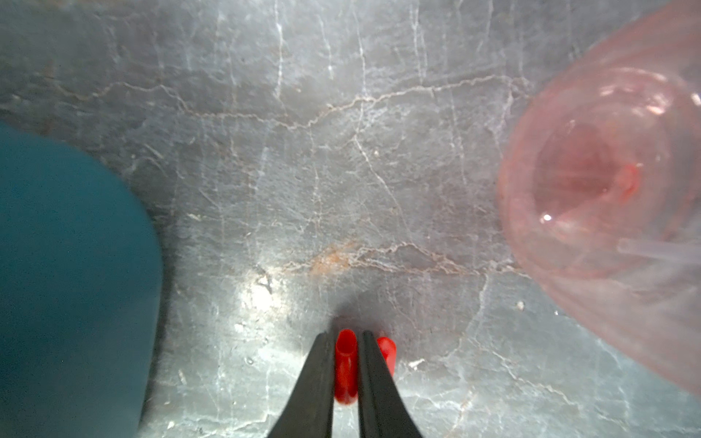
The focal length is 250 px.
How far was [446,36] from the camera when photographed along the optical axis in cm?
8.1

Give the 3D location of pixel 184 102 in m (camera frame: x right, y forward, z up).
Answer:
(-0.056, 0.085, 0.036)

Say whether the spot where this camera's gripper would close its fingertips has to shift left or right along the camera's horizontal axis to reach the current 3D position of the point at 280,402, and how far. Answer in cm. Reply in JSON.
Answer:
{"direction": "left", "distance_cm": 2.9}

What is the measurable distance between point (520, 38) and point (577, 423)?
150mm

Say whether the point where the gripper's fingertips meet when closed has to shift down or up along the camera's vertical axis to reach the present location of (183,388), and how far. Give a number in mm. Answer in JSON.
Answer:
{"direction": "down", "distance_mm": 21}

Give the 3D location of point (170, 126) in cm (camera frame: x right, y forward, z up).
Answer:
(-6.2, 8.7, 2.8)

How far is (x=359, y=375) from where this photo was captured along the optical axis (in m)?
0.08

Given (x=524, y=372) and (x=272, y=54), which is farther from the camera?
(x=524, y=372)

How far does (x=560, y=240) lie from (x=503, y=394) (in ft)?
0.22

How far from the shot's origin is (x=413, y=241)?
94mm

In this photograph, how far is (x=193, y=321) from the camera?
0.10m

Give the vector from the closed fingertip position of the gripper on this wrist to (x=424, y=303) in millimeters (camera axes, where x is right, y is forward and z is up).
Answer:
(31, 3, 17)

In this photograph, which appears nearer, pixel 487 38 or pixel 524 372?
pixel 487 38

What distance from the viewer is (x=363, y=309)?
9.9cm

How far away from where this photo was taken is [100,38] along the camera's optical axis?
82mm

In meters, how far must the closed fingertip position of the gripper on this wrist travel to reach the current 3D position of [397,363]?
0.02

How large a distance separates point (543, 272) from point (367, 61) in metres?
0.10

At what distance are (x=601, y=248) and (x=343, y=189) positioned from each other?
99 mm

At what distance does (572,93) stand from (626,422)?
0.14m

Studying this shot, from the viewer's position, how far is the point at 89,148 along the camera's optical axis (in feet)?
0.29

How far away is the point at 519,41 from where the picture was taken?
0.08m

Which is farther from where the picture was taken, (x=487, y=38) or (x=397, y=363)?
(x=397, y=363)

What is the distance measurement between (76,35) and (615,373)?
0.779 ft

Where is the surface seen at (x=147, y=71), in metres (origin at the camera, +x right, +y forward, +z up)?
(-0.068, 0.084, 0.045)

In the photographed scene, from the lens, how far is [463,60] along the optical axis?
0.270 ft
